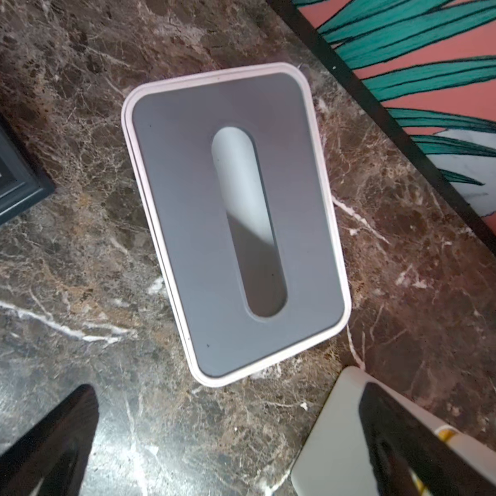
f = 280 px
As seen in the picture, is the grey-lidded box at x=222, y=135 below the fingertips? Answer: no
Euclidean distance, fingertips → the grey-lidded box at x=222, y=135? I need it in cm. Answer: 14.3
